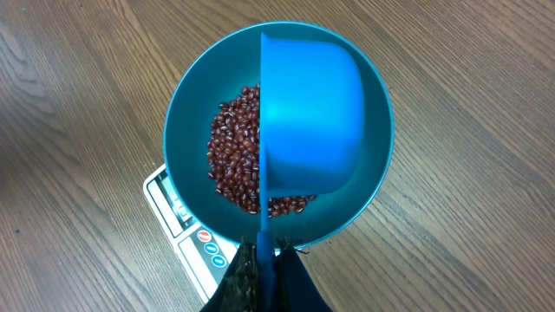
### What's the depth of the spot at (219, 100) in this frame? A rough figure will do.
about 26 centimetres

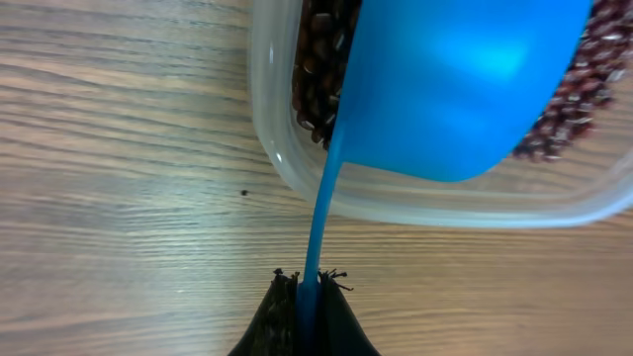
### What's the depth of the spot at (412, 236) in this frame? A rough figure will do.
about 22 centimetres

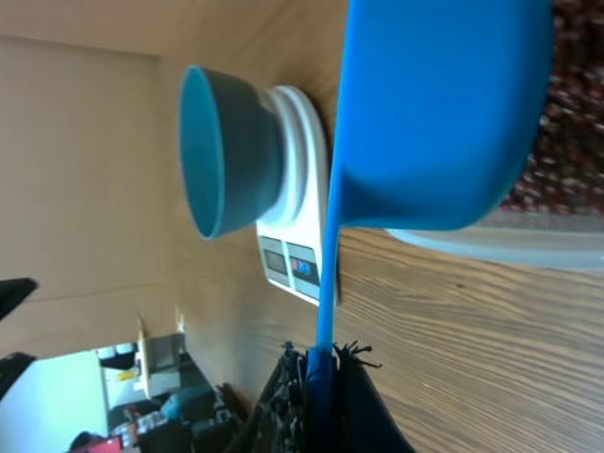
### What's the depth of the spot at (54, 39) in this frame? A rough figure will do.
about 92 centimetres

